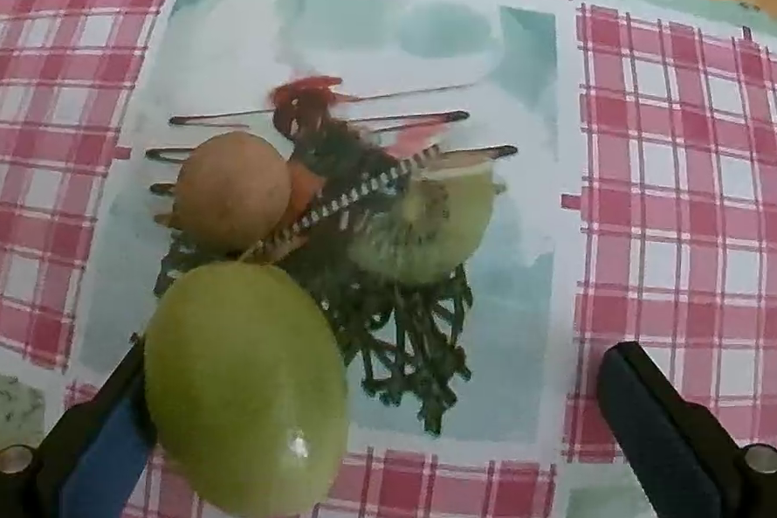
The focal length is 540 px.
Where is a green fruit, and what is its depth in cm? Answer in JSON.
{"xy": [243, 363], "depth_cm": 8.3}
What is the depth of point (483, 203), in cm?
12.6
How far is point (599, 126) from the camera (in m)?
0.13
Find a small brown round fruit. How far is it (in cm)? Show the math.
Location: (233, 183)
Endpoints: (194, 238), (269, 144)
Apparent size = sqrt((269 - 194)^2 + (238 - 144)^2) = 120 px
Actual size ≈ 2.6 cm
Depth = focal length * actual size / apparent size = 540 * 2.6 / 120 = 11.7 cm
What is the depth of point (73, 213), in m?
0.13
